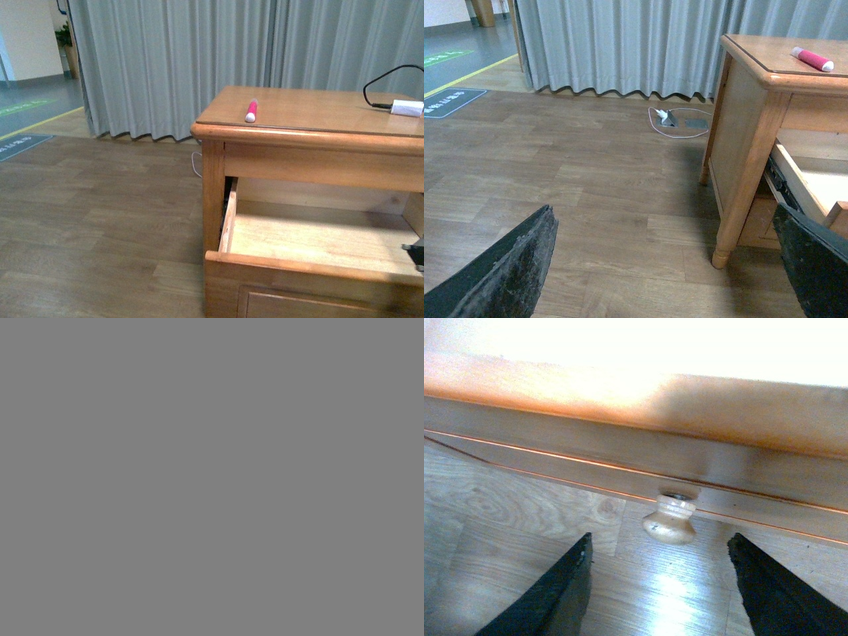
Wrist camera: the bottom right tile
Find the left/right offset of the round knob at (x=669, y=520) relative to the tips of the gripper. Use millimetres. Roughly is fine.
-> 7mm right
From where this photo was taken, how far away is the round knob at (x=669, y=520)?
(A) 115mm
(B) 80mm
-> A
